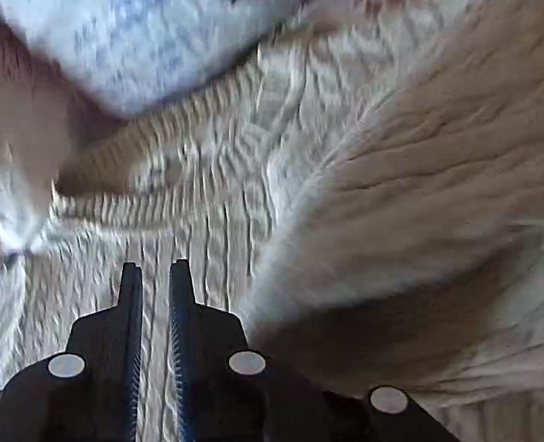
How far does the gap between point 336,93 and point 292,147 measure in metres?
0.035

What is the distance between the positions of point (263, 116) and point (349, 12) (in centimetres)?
7.6

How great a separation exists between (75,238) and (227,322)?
27.7 cm

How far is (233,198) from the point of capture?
24.9 centimetres

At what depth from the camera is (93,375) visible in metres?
0.075

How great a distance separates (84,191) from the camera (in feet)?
0.994

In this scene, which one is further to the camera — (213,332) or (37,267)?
(37,267)

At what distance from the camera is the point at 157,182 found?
29.7 cm

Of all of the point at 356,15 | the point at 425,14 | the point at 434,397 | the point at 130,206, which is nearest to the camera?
the point at 434,397

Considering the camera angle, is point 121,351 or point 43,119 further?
point 43,119

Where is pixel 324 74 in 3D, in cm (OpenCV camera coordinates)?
(2.9, -7.3, 22.4)

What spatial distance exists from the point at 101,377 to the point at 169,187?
22.3 cm

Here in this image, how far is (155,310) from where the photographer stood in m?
0.252

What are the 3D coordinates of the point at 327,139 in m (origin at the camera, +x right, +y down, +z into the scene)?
(0.027, -0.037, 0.210)

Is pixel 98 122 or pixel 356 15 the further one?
pixel 98 122

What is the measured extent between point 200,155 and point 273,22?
9.3 cm

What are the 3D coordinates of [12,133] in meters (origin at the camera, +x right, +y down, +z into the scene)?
(-0.172, -0.056, 0.264)

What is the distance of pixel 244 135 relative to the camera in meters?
0.260

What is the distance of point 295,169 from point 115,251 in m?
0.153

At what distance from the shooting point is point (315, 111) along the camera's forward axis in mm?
223

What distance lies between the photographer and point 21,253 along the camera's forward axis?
0.368 metres

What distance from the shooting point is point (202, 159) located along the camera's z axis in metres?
0.278

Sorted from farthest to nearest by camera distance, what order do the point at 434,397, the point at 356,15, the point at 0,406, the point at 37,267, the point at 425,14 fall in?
the point at 37,267, the point at 356,15, the point at 425,14, the point at 434,397, the point at 0,406
